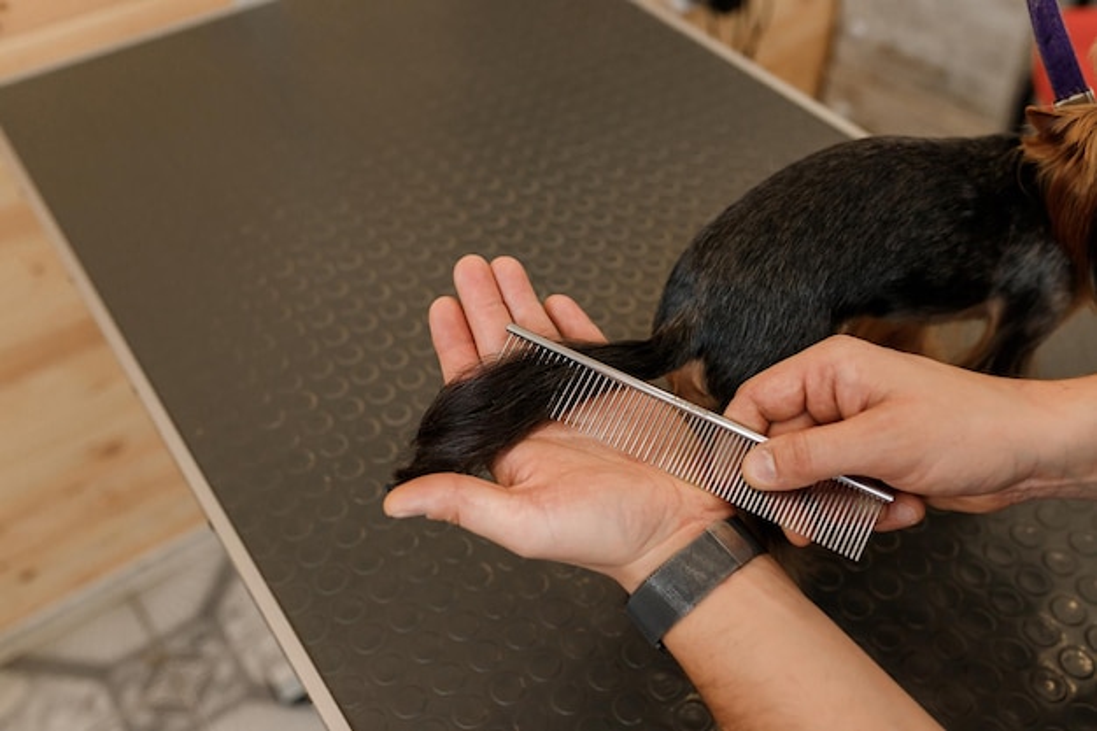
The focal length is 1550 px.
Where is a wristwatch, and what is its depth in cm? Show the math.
Position in the image: (691, 577)
Edge pixels: (636, 624), (747, 528)
Size in the image = √((747 − 636)² + (624 − 528)²) = 147 px
Real size ≈ 6.3 cm
Distance = focal length × real size / size in the image = 1550 × 6.3 / 147 = 66.4 cm
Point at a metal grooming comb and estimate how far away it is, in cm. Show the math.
Position in the image: (696, 447)
Edge pixels: (503, 349), (868, 535)
Size in the image = √((868 − 503)² + (535 − 349)²) = 410 px
Real size ≈ 18.0 cm
Distance = focal length × real size / size in the image = 1550 × 18.0 / 410 = 68.0 cm
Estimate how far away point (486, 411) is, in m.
0.670
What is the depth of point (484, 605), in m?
0.725
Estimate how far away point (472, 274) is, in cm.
73.8
